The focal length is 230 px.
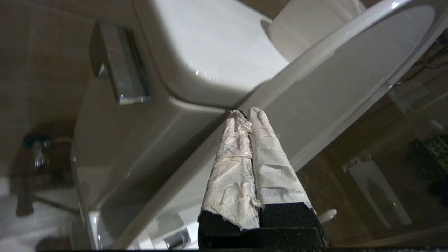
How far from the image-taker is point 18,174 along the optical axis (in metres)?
0.631

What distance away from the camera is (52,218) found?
0.638m

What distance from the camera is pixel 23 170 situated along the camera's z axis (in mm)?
622

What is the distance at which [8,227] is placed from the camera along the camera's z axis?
0.580m

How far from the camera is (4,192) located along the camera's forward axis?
608 millimetres

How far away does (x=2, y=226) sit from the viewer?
57.5 centimetres

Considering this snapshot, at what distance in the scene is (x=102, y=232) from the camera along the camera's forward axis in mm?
340

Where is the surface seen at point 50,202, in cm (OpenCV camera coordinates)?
(-50.8, 20.9, 65.3)

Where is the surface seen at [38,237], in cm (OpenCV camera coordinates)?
(-50.0, 28.7, 60.0)

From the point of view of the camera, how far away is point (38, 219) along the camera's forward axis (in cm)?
62.0

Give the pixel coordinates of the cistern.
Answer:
[209,46]
